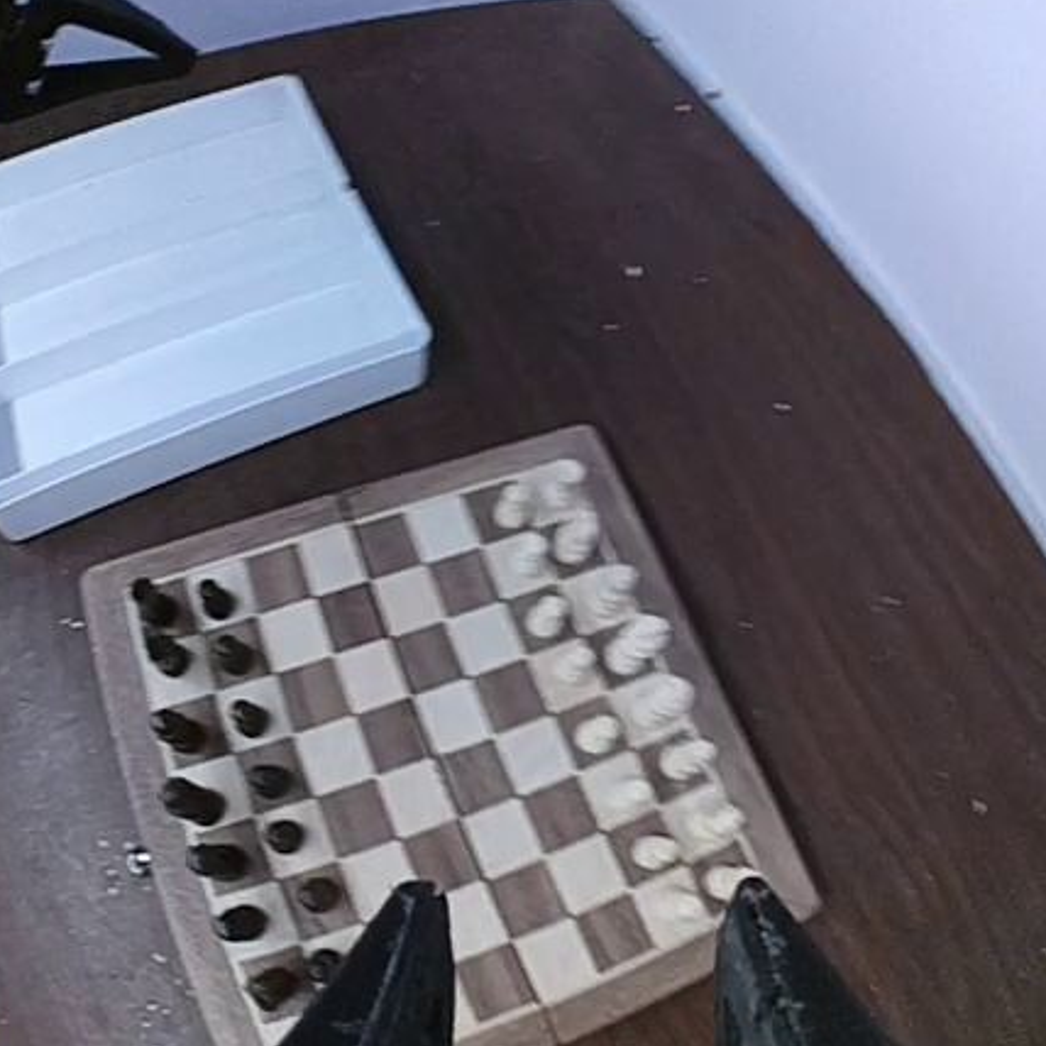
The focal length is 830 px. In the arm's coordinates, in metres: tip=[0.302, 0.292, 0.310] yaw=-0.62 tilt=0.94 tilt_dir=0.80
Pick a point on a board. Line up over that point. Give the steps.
Board: at (424, 717)
Where the gripper would land: (456, 905)
Error right in the image ≈ -0.017 m
Error up in the image ≈ 0.087 m
Image right, in the arm's axes = (cos(yaw), sin(yaw)) = (cos(-0.62), sin(-0.62)) = (0.814, -0.581)
Image up, in the arm's axes = (-sin(yaw), cos(yaw)) = (0.581, 0.814)
Move = error right × image right + error up × image up = -0.017 × (0.814, -0.581) + 0.087 × (0.581, 0.814) = (0.037, 0.081) m
New position = tip + move = (0.302, 0.292) + (0.037, 0.081) = (0.339, 0.373) m
Distance to move = √(0.037² + 0.081²) = 0.089 m
Lined up before the move (within 0.02 m)? 0.089 ≥ 0.02, so no
